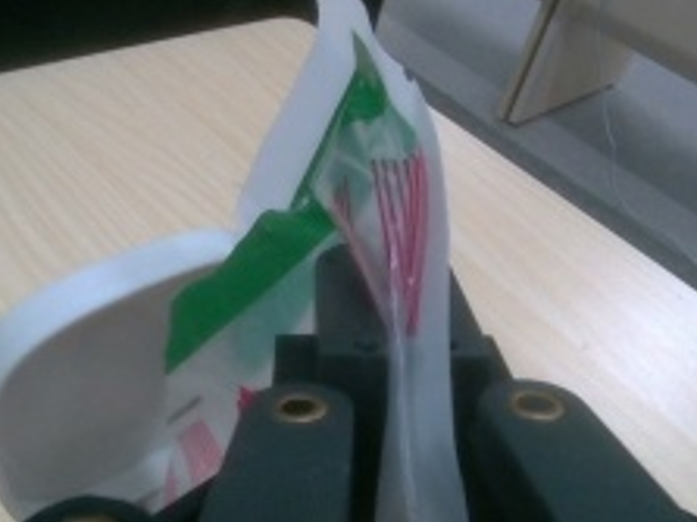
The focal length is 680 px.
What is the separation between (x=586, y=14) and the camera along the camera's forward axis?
65.38 inches

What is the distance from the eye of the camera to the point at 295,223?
0.11 meters

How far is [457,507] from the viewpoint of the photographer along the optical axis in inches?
2.90

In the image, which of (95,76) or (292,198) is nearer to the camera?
(292,198)

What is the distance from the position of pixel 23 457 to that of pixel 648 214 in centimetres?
186.0

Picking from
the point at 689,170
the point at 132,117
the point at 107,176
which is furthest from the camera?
the point at 689,170

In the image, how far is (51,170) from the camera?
413mm

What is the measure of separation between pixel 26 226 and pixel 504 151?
160.9cm

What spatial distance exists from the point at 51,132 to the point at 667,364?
0.41 meters

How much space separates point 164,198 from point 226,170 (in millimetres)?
51

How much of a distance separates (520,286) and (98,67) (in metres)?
0.35

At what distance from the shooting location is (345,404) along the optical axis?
7.1cm

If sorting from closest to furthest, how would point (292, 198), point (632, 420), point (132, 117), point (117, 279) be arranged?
point (292, 198), point (117, 279), point (632, 420), point (132, 117)

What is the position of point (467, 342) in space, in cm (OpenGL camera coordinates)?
(1.4, -1.0, -8.4)

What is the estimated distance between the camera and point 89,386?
14.3cm

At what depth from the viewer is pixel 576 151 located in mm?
1934

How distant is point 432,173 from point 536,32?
1781 millimetres

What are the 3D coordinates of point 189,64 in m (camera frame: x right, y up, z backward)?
(-0.128, 0.157, -0.533)

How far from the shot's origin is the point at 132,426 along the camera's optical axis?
16.6 centimetres

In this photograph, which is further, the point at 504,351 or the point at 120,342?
the point at 504,351

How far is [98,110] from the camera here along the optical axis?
466mm

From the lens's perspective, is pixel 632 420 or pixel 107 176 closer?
pixel 632 420

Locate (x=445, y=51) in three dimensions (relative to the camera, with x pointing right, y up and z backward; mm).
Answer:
(306, 668, -2173)
